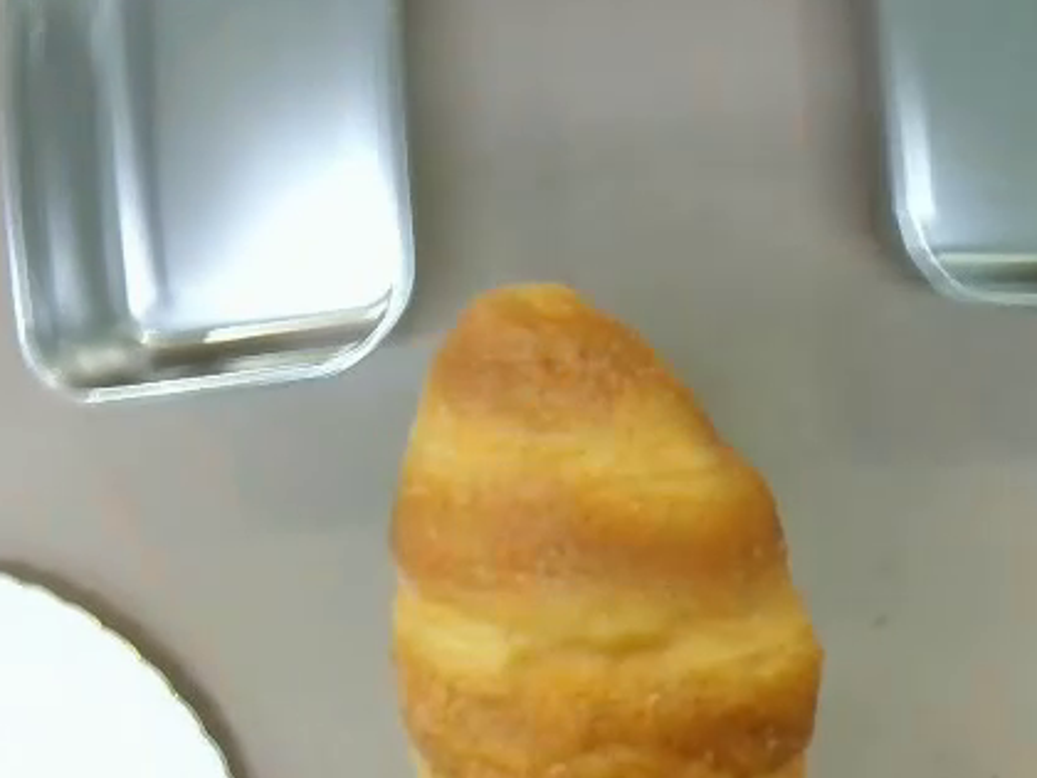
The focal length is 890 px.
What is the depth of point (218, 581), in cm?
32.0
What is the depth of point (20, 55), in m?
0.214
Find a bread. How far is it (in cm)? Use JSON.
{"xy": [611, 655], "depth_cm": 9.5}
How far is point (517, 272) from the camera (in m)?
0.285
